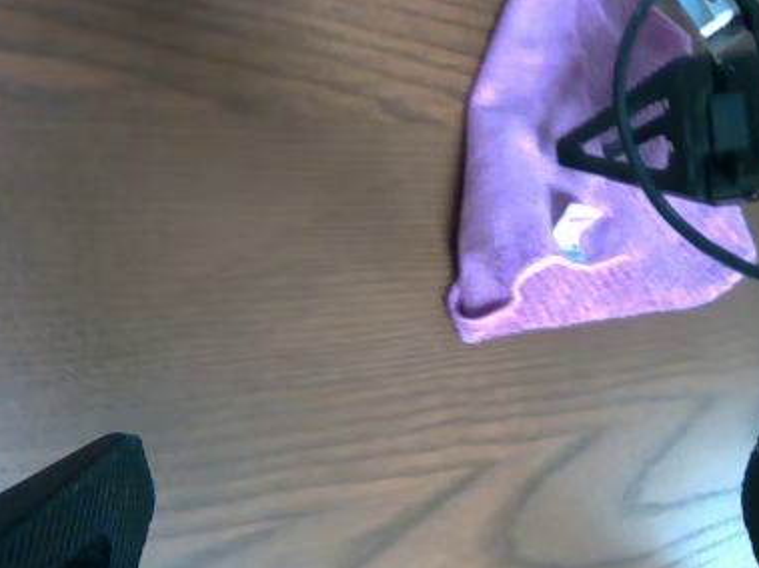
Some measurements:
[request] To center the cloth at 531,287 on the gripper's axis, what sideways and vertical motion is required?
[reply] Aligning the claw with the cloth at 531,287 in gripper coordinates takes 5.0 cm to the right and 10.5 cm down.
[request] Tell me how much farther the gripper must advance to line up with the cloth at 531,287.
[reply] It's 22.5 cm.
